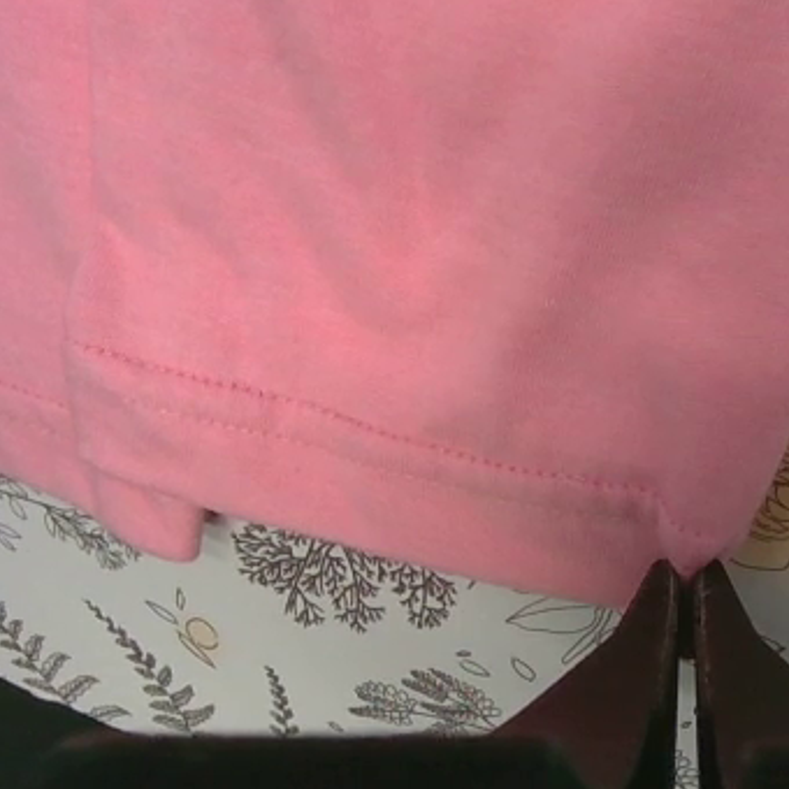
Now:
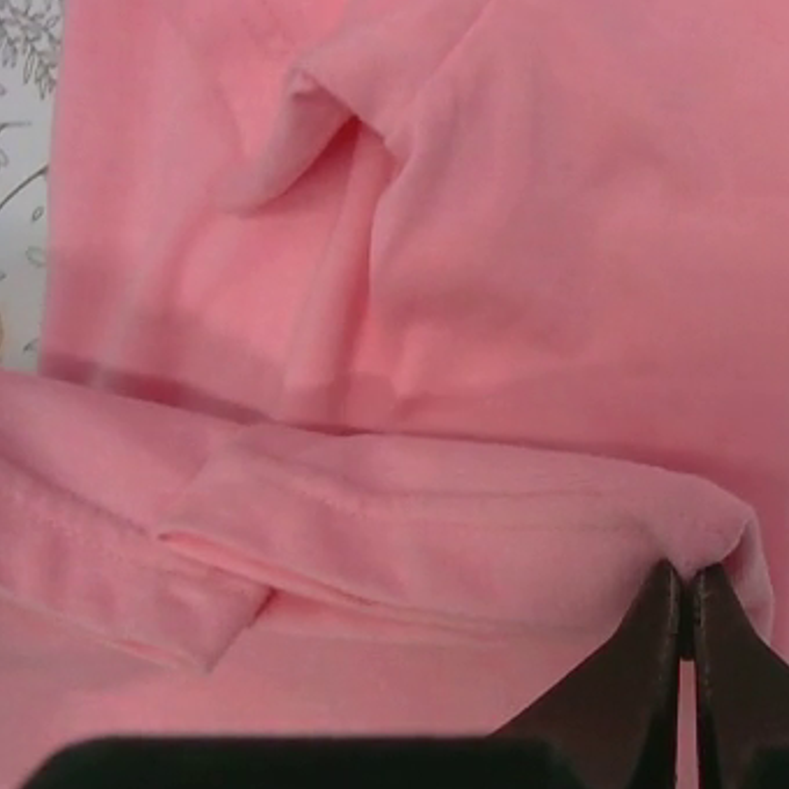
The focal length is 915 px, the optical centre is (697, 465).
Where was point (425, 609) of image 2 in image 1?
out of view
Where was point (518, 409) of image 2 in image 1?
out of view
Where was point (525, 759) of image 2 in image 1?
on the gripper
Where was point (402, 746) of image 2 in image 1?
on the gripper
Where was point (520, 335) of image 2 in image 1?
out of view
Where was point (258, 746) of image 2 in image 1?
on the gripper
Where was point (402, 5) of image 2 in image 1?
out of view
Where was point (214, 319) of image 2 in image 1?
out of view
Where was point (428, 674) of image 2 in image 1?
out of view
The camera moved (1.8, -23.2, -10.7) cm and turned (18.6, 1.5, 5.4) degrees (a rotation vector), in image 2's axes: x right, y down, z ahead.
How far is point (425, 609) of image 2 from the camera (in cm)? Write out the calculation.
Same point in image 1: out of view, so can't triangulate
Depth ≈ 16.9 cm
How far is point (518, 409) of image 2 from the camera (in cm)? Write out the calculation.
Same point in image 1: out of view, so can't triangulate
Depth ≈ 20.8 cm
